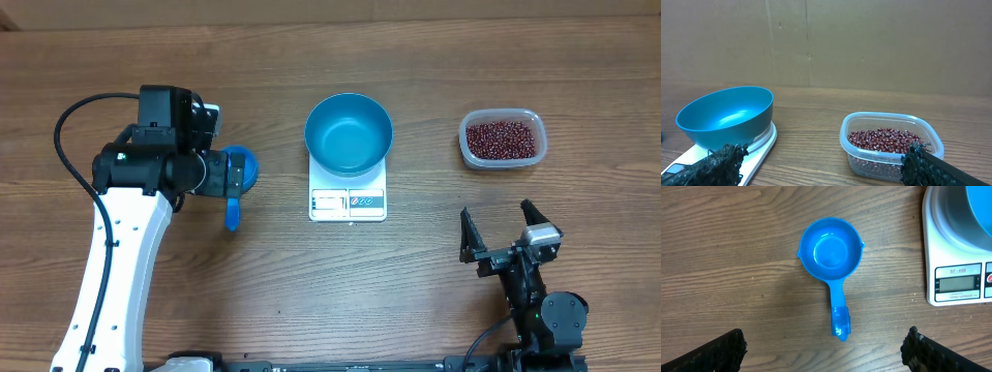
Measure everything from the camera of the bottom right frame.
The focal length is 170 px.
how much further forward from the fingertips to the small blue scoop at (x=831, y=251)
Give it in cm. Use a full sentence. Along the tool axis, the small blue scoop at (x=831, y=251) sits beyond the tool tip by 19.4 cm.
